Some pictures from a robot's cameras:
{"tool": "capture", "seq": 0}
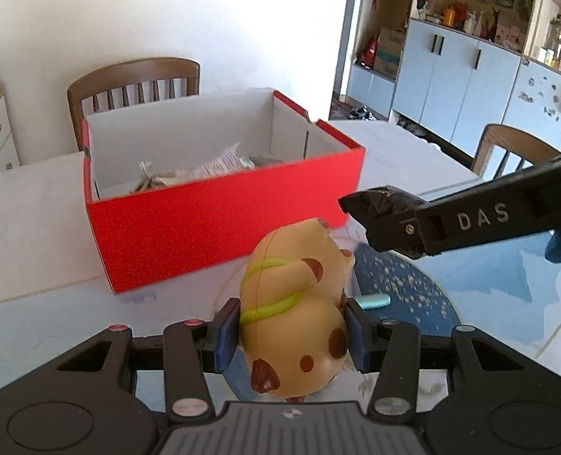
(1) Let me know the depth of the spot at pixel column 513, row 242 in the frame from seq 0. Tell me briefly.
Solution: It's roughly 16.6 in from the lens.
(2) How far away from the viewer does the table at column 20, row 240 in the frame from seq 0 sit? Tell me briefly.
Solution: 13.3 in, roughly.
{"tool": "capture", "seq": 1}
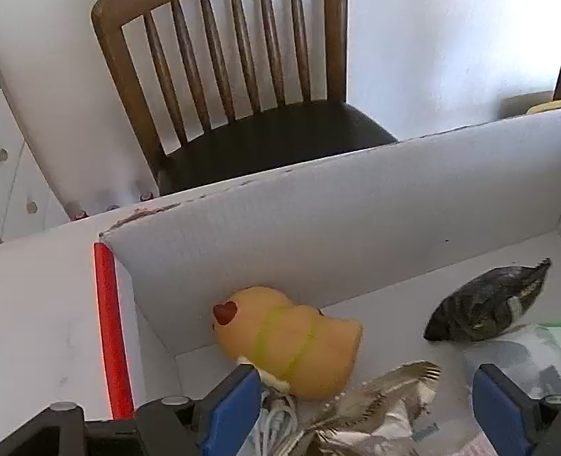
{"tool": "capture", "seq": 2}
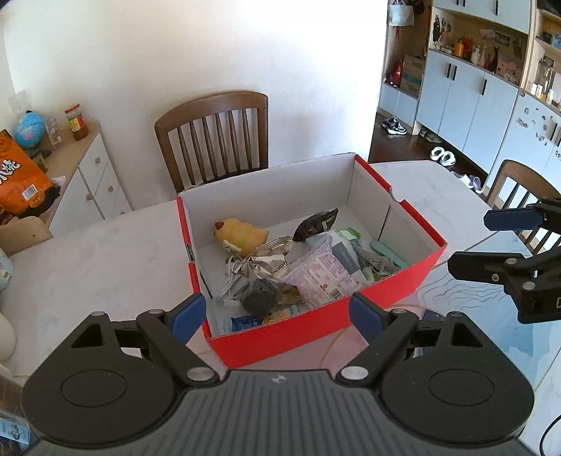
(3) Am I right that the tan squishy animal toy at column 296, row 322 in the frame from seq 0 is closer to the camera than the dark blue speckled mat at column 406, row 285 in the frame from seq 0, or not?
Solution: Yes
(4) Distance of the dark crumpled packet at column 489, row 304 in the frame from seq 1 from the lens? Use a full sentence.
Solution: The dark crumpled packet at column 489, row 304 in the frame from seq 1 sits about 8.9 in away.
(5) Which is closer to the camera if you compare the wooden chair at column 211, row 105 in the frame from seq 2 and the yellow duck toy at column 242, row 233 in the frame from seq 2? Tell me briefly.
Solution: It's the yellow duck toy.
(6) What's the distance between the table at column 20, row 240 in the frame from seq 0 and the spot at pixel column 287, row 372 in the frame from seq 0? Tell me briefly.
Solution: Best guess: 15.7 in.
